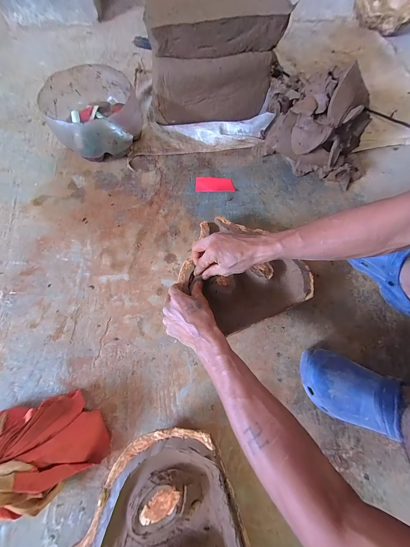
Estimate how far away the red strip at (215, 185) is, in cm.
62.0
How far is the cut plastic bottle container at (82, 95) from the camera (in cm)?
62.2
